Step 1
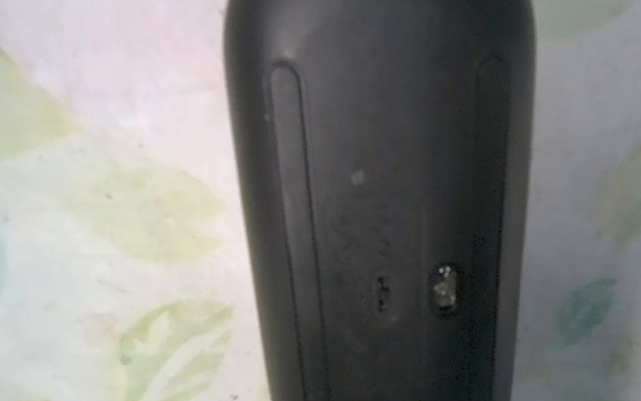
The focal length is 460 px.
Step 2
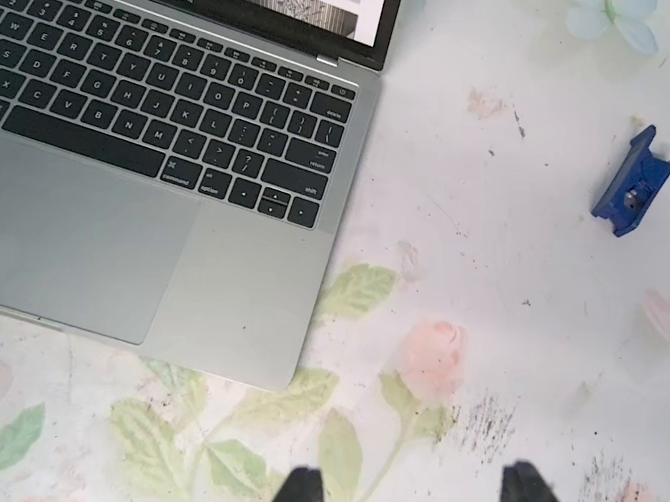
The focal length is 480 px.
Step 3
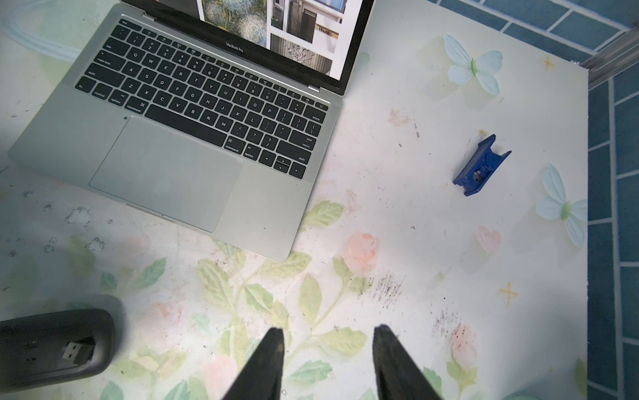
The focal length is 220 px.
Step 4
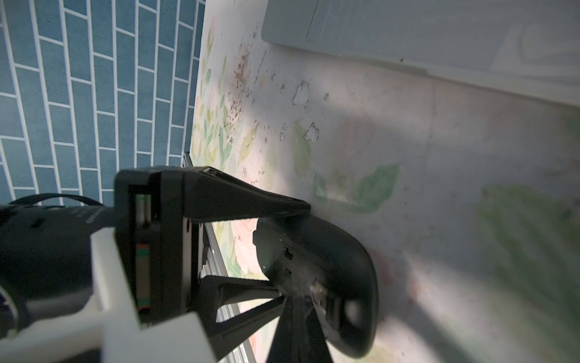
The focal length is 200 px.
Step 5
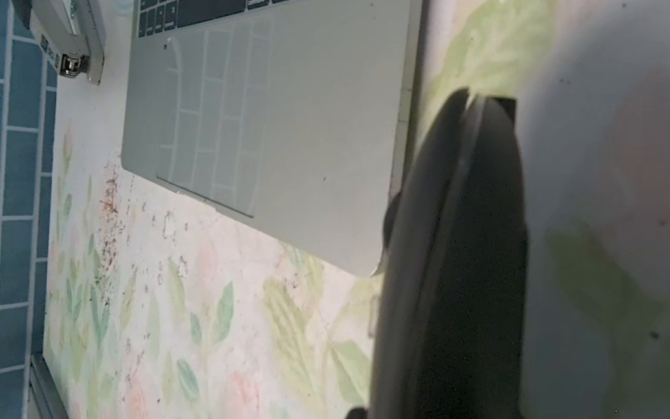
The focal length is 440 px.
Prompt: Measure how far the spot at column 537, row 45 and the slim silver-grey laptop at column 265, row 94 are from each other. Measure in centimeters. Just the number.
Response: 13.6

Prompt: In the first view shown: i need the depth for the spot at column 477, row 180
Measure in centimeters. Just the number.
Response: 7.8

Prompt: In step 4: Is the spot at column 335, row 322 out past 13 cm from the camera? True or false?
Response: false

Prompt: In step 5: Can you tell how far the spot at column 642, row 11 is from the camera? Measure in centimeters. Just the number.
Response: 8.4

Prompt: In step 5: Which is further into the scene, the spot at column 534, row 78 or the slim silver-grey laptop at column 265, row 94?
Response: slim silver-grey laptop at column 265, row 94

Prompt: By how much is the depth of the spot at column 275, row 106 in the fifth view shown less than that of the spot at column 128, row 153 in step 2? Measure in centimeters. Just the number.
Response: 12.3

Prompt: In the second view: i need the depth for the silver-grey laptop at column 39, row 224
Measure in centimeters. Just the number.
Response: 31.4

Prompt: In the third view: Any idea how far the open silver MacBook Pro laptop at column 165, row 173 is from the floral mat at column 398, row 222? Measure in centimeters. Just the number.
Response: 28.5

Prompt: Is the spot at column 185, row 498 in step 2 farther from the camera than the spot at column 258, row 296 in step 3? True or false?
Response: true

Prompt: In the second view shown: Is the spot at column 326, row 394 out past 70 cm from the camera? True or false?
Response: false

